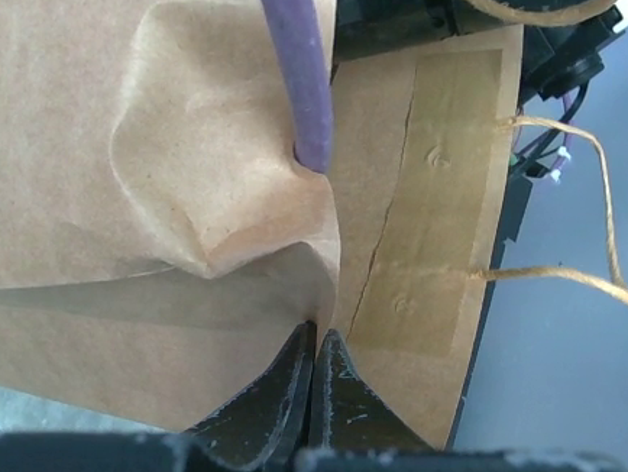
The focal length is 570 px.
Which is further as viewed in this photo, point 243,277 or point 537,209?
point 537,209

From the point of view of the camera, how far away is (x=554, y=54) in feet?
1.314

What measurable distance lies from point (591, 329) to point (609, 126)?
0.225 meters

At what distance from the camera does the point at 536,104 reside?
0.531 metres

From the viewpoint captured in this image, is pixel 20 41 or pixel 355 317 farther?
pixel 355 317

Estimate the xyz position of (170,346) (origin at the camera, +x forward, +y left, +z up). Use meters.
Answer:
(0.177, 0.045, -0.035)

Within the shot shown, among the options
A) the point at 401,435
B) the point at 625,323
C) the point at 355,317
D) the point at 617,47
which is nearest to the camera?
the point at 401,435

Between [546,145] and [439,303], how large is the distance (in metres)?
0.352

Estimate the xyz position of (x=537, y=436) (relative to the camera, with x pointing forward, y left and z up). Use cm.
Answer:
(43.4, -17.9, -16.0)

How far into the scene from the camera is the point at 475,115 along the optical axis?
0.253 metres

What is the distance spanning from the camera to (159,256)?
0.129 meters

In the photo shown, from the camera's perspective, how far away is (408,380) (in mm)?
219

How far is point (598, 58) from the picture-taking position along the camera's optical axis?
0.399m

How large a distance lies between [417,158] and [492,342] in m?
0.245

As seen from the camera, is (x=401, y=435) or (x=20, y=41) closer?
(x=401, y=435)

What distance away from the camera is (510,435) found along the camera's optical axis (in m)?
0.426

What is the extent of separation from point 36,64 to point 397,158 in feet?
0.524

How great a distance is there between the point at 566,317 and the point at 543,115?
193 mm

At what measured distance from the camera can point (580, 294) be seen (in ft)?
1.624

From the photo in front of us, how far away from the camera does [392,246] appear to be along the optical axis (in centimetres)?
24.3

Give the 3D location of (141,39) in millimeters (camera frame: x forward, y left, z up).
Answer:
(127, 37, 42)

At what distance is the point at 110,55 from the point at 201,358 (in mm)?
89

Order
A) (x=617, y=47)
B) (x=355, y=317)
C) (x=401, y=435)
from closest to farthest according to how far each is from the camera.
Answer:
(x=401, y=435), (x=355, y=317), (x=617, y=47)
